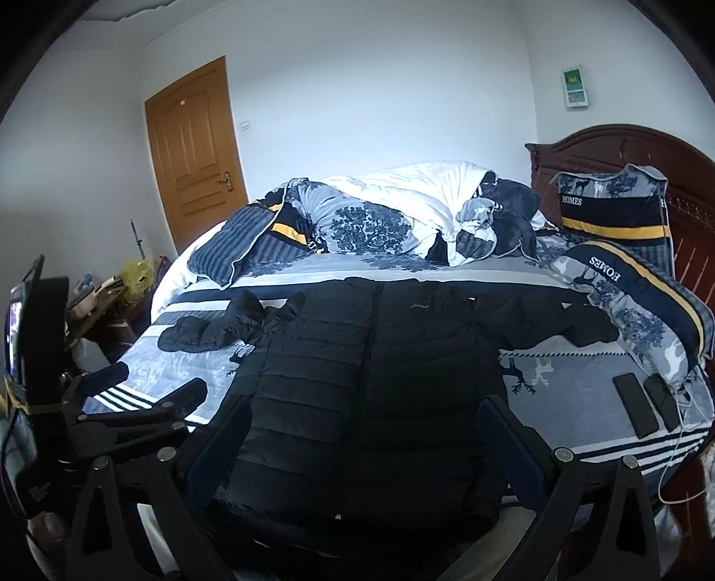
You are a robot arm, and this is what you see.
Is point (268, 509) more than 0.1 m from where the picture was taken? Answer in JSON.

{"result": true}

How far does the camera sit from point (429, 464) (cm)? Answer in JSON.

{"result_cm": 33.0}

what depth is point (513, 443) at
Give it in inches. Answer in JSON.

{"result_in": 3.1}

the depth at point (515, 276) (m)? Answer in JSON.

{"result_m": 0.788}

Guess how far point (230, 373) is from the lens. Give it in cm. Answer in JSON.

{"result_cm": 56.6}

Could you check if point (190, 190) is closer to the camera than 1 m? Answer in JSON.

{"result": false}

